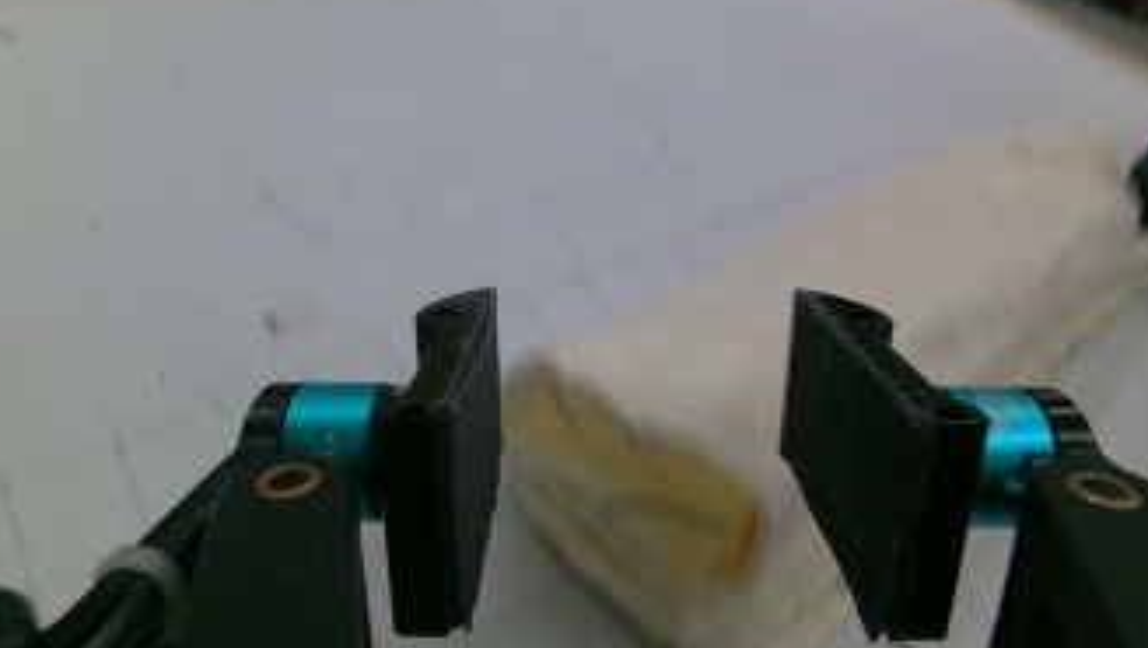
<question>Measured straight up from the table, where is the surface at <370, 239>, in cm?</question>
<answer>0.0</answer>
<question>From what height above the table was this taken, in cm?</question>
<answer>14.4</answer>
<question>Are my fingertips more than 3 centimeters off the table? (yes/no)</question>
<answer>yes</answer>
